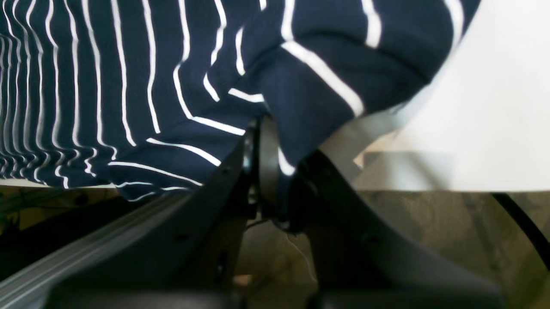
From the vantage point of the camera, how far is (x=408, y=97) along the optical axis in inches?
4.79

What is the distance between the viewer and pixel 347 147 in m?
0.135

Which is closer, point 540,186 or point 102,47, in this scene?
point 540,186

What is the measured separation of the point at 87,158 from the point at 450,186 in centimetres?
28.2

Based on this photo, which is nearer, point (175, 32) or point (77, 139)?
point (175, 32)

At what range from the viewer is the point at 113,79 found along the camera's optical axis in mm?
182

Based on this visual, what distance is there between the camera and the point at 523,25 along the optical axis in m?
0.105

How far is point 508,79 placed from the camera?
0.112m

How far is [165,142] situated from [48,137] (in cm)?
15.3

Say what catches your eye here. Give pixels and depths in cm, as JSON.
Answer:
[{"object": "shirt", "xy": [129, 86], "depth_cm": 17.8}]

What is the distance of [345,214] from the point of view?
0.214ft

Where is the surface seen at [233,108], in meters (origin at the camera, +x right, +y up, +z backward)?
(-0.026, 0.028, -0.144)

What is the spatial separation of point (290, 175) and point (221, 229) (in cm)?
3.7

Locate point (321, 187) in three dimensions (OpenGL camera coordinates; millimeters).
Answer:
(15, -11, -77)

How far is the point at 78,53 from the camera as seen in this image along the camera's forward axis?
0.188m

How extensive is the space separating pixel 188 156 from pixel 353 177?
110 mm

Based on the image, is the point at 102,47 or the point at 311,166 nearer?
the point at 311,166

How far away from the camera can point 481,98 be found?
0.117 meters
